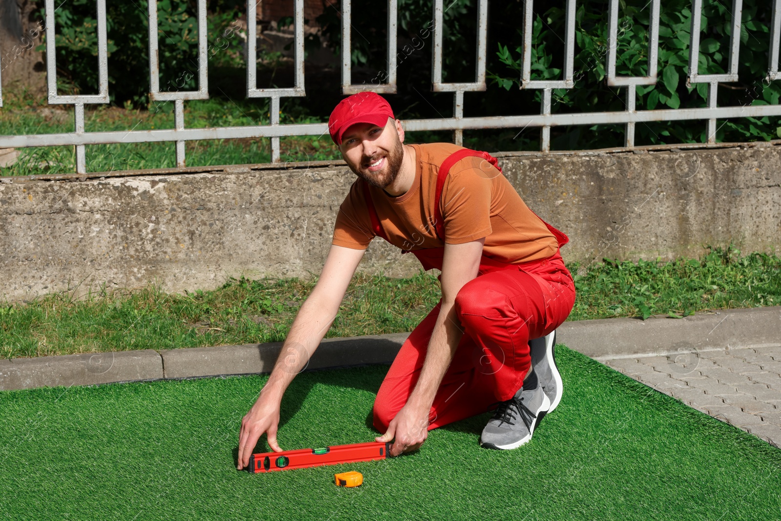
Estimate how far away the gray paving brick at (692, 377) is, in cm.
399.8
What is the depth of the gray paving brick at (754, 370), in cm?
407.8
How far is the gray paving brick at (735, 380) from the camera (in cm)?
393.9
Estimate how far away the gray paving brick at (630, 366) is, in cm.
418.4
